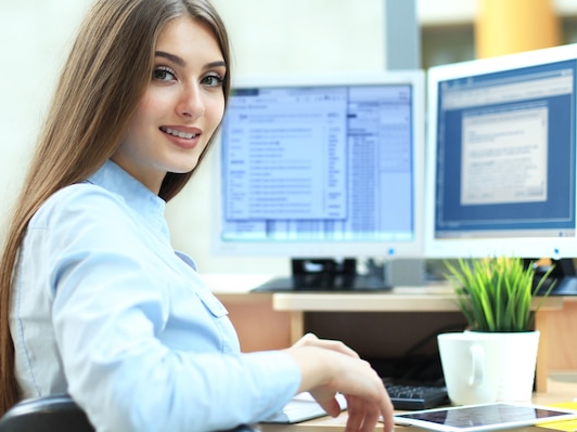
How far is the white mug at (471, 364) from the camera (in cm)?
126.4
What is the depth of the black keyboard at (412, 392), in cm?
129.4
